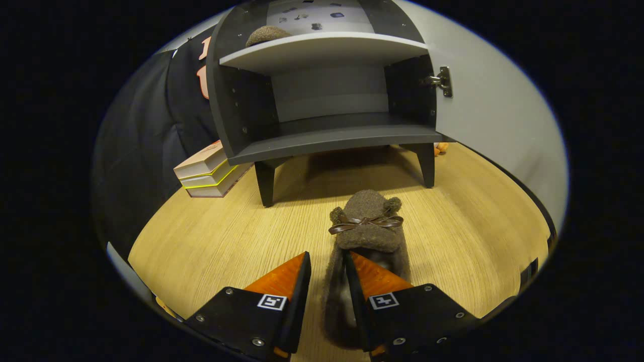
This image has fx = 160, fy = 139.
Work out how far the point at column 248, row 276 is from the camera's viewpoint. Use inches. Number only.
6.5
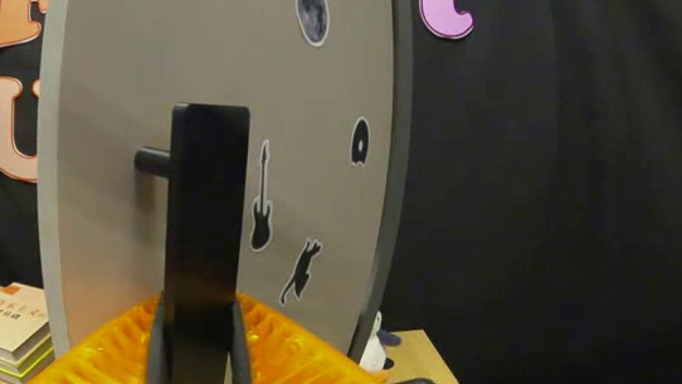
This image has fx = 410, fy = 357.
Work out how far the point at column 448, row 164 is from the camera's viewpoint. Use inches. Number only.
34.0
